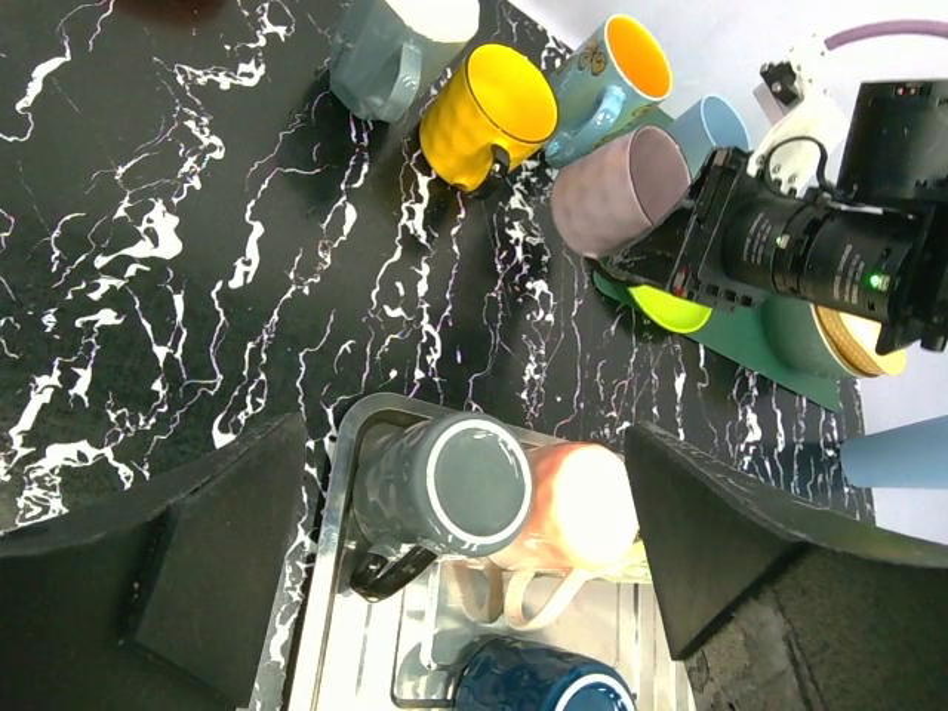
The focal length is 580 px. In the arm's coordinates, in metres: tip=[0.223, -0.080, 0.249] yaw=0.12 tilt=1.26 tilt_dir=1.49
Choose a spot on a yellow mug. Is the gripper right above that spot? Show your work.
Yellow mug: at (495, 114)
Where the gripper would land: (255, 502)
Gap right in the picture ≈ 0.128 m
Gap up in the picture ≈ 0.300 m
Picture right, in the arm's axes = (cos(yaw), sin(yaw)) = (cos(0.12), sin(0.12)) = (0.993, 0.120)
Picture up, in the arm's axes = (-sin(yaw), cos(yaw)) = (-0.120, 0.993)
Move = gap right × picture right + gap up × picture up = 0.128 × (0.993, 0.120) + 0.300 × (-0.120, 0.993) = (0.091, 0.313) m
New position = tip + move = (0.223, -0.080) + (0.091, 0.313) = (0.314, 0.233) m
Distance to move = √(0.091² + 0.313²) = 0.326 m
Lined up (within 0.02 m)? 0.326 ≥ 0.02, so no
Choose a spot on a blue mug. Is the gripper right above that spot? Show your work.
Blue mug: at (613, 80)
Where the gripper would land: (255, 502)
Gap right in the picture ≈ 0.218 m
Gap up in the picture ≈ 0.348 m
Picture right, in the arm's axes = (cos(yaw), sin(yaw)) = (cos(0.12), sin(0.12)) = (0.993, 0.120)
Picture up, in the arm's axes = (-sin(yaw), cos(yaw)) = (-0.120, 0.993)
Move = gap right × picture right + gap up × picture up = 0.218 × (0.993, 0.120) + 0.348 × (-0.120, 0.993) = (0.175, 0.372) m
New position = tip + move = (0.223, -0.080) + (0.175, 0.372) = (0.398, 0.292) m
Distance to move = √(0.175² + 0.372²) = 0.411 m
Lined up (within 0.02 m)? 0.411 ≥ 0.02, so no
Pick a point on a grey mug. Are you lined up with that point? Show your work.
Grey mug: at (393, 45)
Where the gripper would land: (255, 502)
Gap right in the picture ≈ 0.028 m
Gap up in the picture ≈ 0.287 m
Picture right, in the arm's axes = (cos(yaw), sin(yaw)) = (cos(0.12), sin(0.12)) = (0.993, 0.120)
Picture up, in the arm's axes = (-sin(yaw), cos(yaw)) = (-0.120, 0.993)
Move = gap right × picture right + gap up × picture up = 0.028 × (0.993, 0.120) + 0.287 × (-0.120, 0.993) = (-0.007, 0.288) m
New position = tip + move = (0.223, -0.080) + (-0.007, 0.288) = (0.216, 0.208) m
Distance to move = √((-0.007)² + 0.288²) = 0.288 m
Lined up (within 0.02 m)? 0.288 ≥ 0.02, so no
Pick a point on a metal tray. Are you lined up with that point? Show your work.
Metal tray: at (393, 652)
Where the gripper would land: (255, 502)
Gap right in the picture ≈ 0.095 m
Gap up in the picture ≈ -0.087 m
Picture right, in the arm's axes = (cos(yaw), sin(yaw)) = (cos(0.12), sin(0.12)) = (0.993, 0.120)
Picture up, in the arm's axes = (-sin(yaw), cos(yaw)) = (-0.120, 0.993)
Move = gap right × picture right + gap up × picture up = 0.095 × (0.993, 0.120) + (-0.087) × (-0.120, 0.993) = (0.105, -0.075) m
New position = tip + move = (0.223, -0.080) + (0.105, -0.075) = (0.328, -0.155) m
Distance to move = √(0.105² + (-0.075)²) = 0.129 m
Lined up (within 0.02 m)? 0.129 ≥ 0.02, so no
